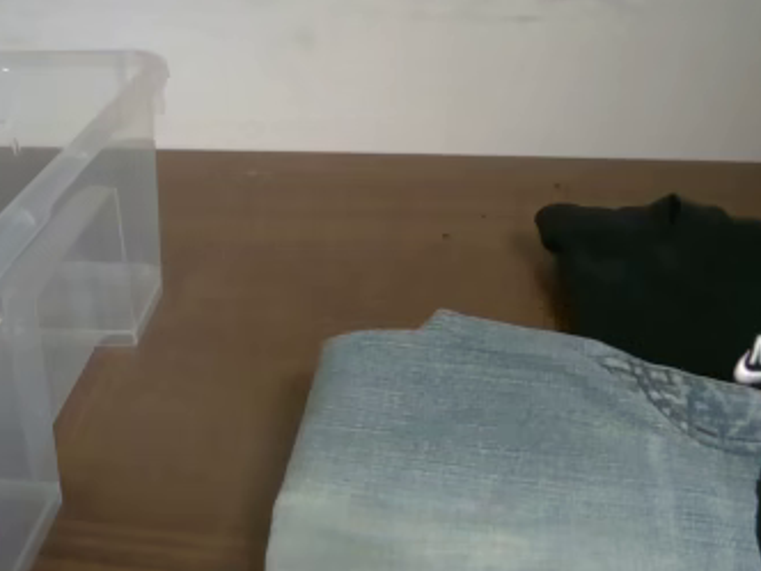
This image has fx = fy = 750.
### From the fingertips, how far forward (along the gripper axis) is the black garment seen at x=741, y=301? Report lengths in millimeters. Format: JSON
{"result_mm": 263}

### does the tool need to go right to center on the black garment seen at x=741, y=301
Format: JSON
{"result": true}

